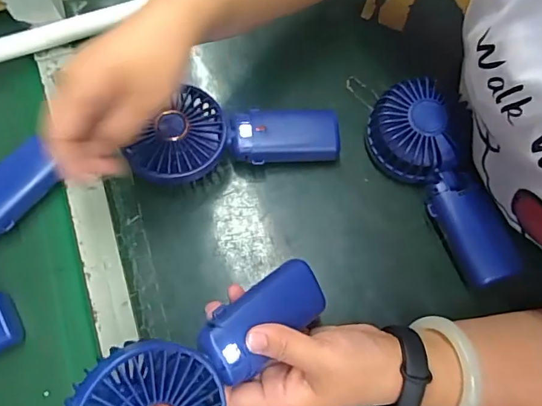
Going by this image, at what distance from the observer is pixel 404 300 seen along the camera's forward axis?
0.378 m

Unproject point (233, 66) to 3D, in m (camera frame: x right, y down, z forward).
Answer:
(-0.036, -0.132, 0.456)

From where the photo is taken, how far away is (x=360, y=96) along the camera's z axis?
1.473 ft

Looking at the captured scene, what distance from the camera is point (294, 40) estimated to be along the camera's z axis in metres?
0.478

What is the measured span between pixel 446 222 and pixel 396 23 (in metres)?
0.217

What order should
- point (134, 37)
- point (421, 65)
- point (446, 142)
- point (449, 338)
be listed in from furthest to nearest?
point (421, 65) > point (446, 142) > point (449, 338) > point (134, 37)

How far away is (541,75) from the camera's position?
0.842 ft

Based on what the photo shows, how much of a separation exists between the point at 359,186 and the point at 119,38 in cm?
23.3

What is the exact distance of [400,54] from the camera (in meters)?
0.460

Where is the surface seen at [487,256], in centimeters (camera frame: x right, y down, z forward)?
(17.1, 4.2, 37.1)

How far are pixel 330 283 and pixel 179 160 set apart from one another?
0.520 feet

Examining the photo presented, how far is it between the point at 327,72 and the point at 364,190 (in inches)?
5.00

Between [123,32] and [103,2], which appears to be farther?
[103,2]

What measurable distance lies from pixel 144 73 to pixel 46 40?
0.220 m

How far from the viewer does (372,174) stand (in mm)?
424

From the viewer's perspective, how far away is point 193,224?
413 millimetres

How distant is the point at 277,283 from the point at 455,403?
140mm

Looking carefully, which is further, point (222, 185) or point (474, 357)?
point (222, 185)

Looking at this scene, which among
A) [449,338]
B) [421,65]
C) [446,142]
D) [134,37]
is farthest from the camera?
[421,65]

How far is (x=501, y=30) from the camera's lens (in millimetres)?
269

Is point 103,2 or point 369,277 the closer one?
point 369,277

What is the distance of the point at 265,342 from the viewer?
0.290 meters

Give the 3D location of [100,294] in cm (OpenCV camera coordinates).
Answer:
(-14.2, 7.6, 39.1)
